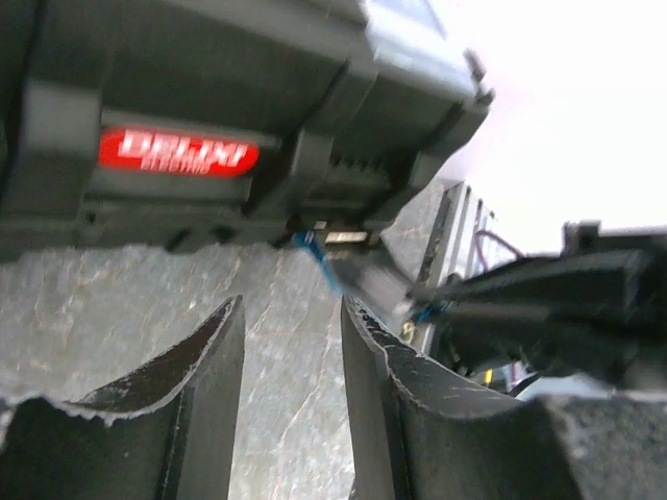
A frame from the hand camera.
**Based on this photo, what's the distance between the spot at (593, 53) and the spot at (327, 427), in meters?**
roughly 0.541 m

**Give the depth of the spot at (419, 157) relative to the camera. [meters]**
roughly 0.295 m

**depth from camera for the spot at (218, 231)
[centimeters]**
roughly 26.7 cm

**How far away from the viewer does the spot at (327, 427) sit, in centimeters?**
roughly 36.3 cm

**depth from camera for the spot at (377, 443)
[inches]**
roughly 3.1 in

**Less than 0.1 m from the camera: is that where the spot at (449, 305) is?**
no

